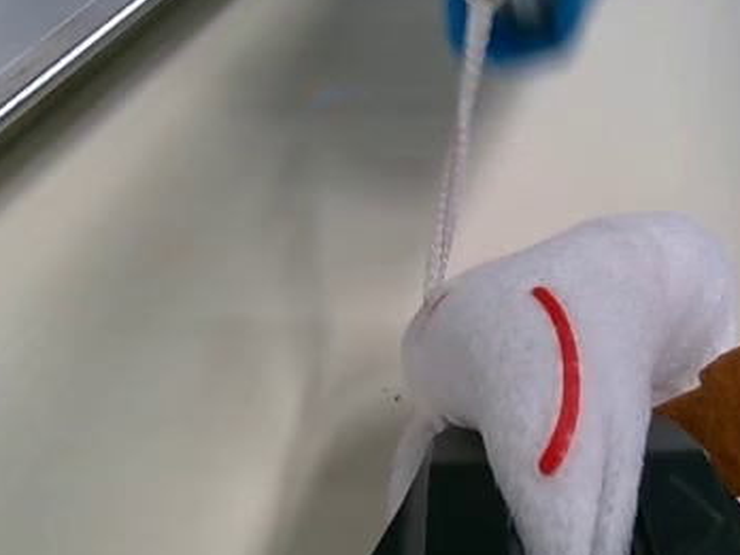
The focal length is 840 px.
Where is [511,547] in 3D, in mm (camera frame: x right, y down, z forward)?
(11, 20, 60)

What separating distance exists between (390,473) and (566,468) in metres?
0.059

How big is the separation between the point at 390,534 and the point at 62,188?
0.129 metres

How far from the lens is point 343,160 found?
16.5cm

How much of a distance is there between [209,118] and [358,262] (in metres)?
0.056

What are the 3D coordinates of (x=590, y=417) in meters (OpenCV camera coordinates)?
(0.018, 0.011, 0.065)

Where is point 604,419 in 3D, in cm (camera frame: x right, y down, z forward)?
(1.9, 1.2, 6.5)

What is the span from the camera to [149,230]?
0.534 ft

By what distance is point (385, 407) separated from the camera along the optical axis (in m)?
0.126

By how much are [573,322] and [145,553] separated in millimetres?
75

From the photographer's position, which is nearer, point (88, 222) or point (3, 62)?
point (88, 222)

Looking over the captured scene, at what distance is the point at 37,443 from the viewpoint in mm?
134

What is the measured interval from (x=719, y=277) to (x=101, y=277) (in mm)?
108

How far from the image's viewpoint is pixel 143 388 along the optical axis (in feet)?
0.452

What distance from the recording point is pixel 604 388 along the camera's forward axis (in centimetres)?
6.8

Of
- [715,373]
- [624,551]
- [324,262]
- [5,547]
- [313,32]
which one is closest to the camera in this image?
[624,551]

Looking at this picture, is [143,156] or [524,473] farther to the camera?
[143,156]

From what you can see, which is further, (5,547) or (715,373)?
(5,547)

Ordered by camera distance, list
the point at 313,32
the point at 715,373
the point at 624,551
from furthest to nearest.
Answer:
1. the point at 313,32
2. the point at 715,373
3. the point at 624,551

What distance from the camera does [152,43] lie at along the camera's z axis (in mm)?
204

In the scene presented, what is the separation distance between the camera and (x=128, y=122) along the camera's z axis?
18.6 centimetres

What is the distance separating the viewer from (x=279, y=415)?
0.424 ft

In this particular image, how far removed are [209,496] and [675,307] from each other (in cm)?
7.1
